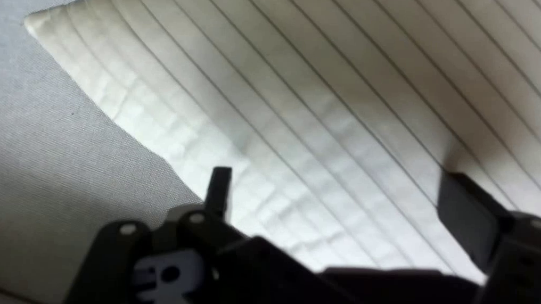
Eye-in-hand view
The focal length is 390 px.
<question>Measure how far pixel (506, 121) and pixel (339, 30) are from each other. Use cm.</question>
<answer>7.6</answer>
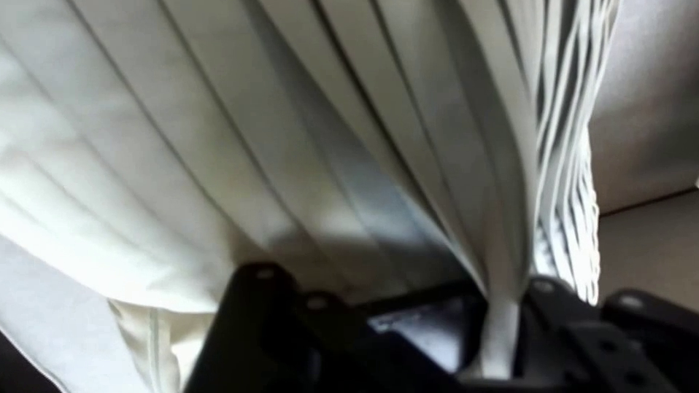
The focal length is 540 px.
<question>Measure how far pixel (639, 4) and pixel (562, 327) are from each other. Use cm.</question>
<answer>39.7</answer>
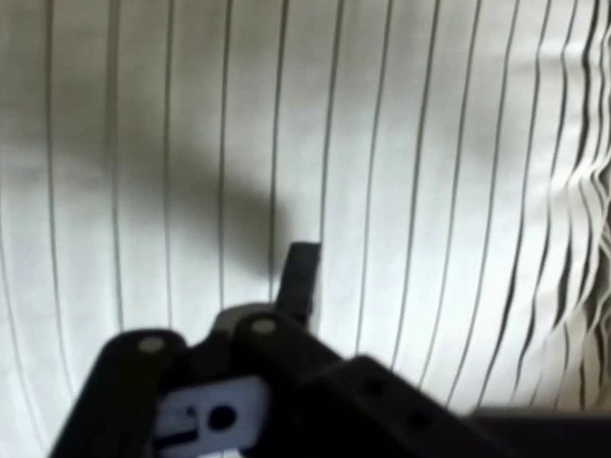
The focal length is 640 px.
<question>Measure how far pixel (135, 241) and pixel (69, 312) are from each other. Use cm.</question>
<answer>2.7</answer>
